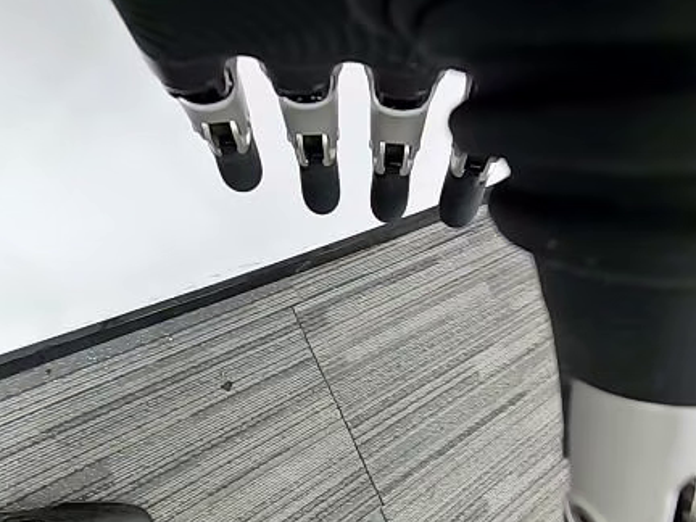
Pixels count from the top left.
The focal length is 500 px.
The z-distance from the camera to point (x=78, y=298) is 0.559 m.
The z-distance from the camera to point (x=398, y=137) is 0.160 m.
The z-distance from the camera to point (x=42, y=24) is 0.339 m.
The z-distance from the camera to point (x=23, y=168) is 0.405 m.
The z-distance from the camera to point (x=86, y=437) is 0.543 m.
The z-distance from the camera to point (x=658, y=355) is 0.062 m.
